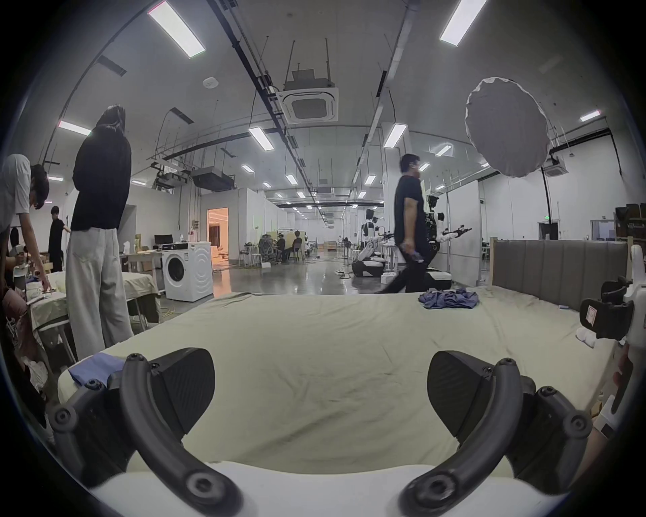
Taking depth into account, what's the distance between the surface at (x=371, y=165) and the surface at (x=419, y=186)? 658.2 centimetres
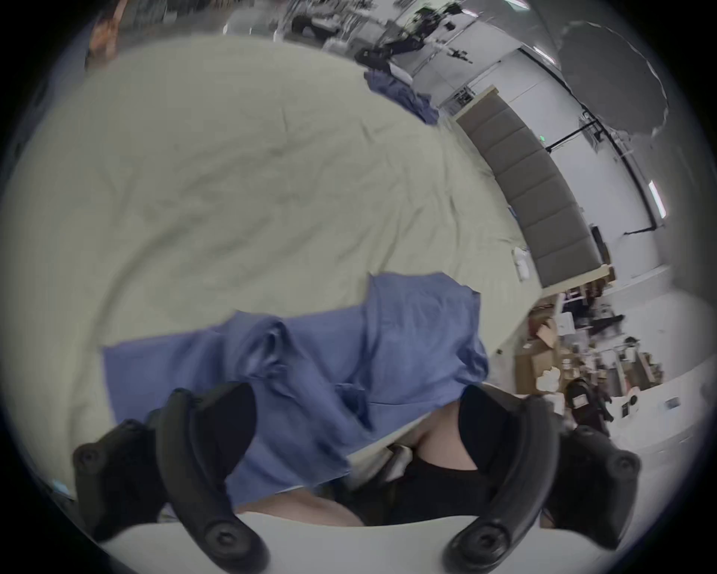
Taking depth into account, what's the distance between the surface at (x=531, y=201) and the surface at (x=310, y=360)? 118.7 centimetres
